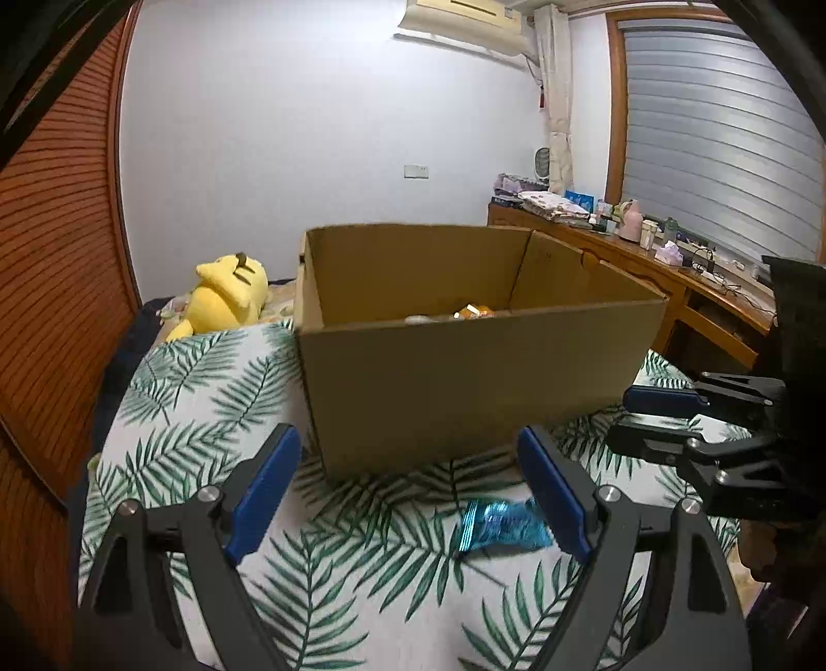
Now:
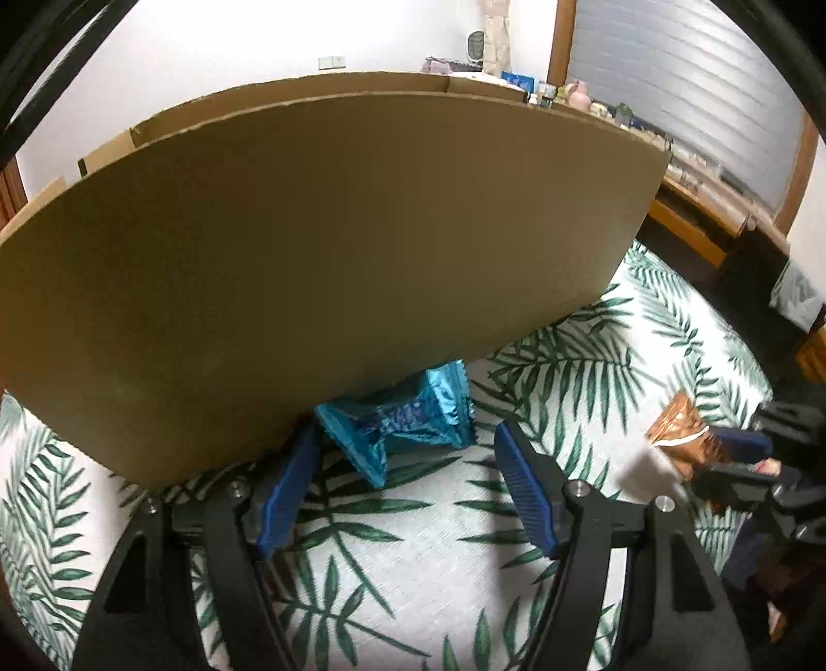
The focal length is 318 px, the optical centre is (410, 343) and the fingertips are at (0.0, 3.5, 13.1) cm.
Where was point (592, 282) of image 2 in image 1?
[615, 391]
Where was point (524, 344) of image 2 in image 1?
[570, 425]
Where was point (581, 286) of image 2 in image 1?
[605, 392]
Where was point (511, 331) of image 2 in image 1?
[562, 415]
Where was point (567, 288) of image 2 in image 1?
[596, 392]
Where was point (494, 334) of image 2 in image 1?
[546, 416]
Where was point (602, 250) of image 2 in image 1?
[618, 368]
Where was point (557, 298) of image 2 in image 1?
[590, 397]
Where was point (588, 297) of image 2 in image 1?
[613, 399]
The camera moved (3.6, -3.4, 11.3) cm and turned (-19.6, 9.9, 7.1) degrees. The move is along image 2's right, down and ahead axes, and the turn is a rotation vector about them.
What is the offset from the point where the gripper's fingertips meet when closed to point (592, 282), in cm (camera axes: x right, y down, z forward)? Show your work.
Match in image 1: (615, 391)
Lens distortion: too large to triangulate
Depth by eye ≈ 17.1 cm
Right of the camera ≈ 11.3 cm
Down from the camera ≈ -3.7 cm
Offset = (right, down, depth) - fingertips = (11.3, -3.7, 17.1) - (0.0, 3.5, 13.1) = (11.3, -7.2, 4.0) cm
Between the fingers? no
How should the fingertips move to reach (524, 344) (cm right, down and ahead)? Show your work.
Match in image 1: (570, 425)
Lens distortion: too large to triangulate
Depth by eye ≈ 17.3 cm
Right of the camera ≈ 6.5 cm
Down from the camera ≈ 0.1 cm
Offset = (right, down, depth) - fingertips = (6.5, 0.1, 17.3) - (0.0, 3.5, 13.1) = (6.5, -3.4, 4.2) cm
Between the fingers? no
